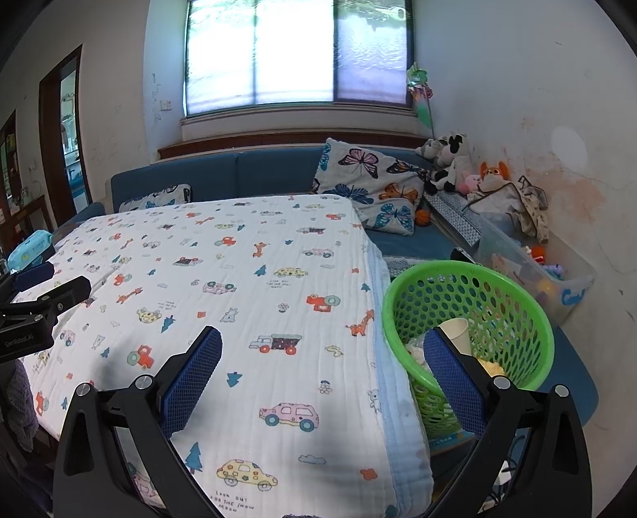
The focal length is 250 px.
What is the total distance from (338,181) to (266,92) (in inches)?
50.04

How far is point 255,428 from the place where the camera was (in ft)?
0.59

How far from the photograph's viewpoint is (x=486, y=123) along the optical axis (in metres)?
0.93

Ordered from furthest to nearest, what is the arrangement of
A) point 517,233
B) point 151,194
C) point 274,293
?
point 151,194
point 517,233
point 274,293

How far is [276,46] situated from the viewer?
1.52 m

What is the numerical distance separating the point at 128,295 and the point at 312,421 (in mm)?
346

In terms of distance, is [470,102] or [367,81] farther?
[367,81]

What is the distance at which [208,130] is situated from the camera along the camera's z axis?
1.80m

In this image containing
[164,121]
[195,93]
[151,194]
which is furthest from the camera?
[195,93]

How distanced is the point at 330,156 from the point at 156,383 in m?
1.32

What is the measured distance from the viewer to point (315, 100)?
181.2cm

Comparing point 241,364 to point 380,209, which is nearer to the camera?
point 241,364

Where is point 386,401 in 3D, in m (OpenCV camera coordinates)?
(0.063, 0.134, 0.201)

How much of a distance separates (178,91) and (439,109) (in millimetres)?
2115

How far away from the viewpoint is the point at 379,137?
1516 mm

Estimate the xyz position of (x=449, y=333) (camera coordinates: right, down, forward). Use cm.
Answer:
(22.7, 13.0, 38.0)

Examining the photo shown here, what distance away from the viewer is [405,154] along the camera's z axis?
1.31m

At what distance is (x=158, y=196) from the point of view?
127.2cm

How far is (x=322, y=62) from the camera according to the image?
5.330 feet

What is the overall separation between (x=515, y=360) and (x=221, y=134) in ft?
7.47

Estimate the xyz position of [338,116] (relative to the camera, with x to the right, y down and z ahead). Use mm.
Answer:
(161, -1161, 1802)

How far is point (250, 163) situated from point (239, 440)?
4.539ft

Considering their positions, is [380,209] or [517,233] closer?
[517,233]
